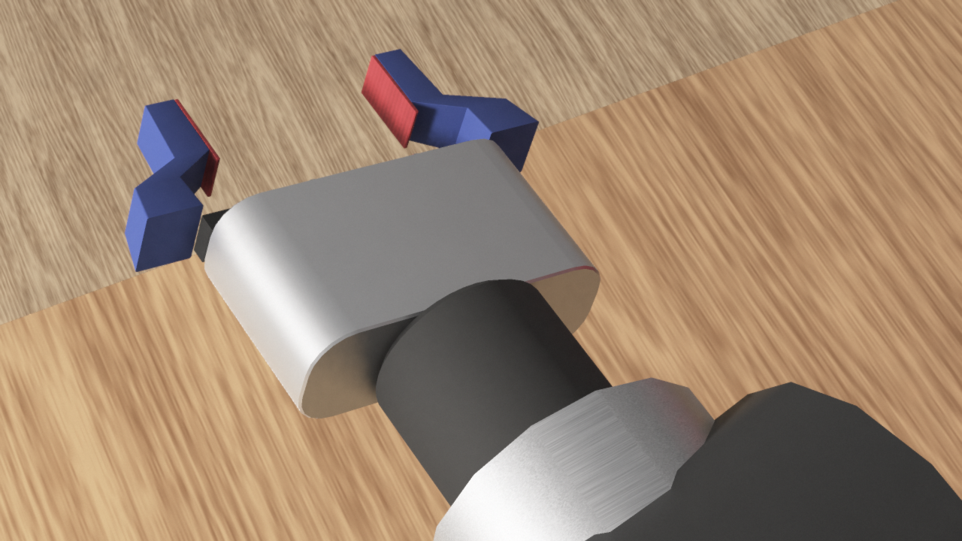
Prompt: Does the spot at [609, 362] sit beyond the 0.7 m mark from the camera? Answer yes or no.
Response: yes

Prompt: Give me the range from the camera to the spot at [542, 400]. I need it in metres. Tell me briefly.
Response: From where the picture was taken, the spot at [542, 400] is about 0.66 m away.

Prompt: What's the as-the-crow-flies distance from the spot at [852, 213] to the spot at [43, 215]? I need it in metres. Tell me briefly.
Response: Measured point to point, the spot at [852, 213] and the spot at [43, 215] are 1.29 m apart.

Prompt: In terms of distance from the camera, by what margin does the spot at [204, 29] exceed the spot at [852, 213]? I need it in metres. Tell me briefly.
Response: The range offset of the spot at [204, 29] beyond the spot at [852, 213] is 1.31 m.

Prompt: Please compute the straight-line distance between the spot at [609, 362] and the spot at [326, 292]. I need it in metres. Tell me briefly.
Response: The distance of the spot at [609, 362] from the spot at [326, 292] is about 0.49 m.

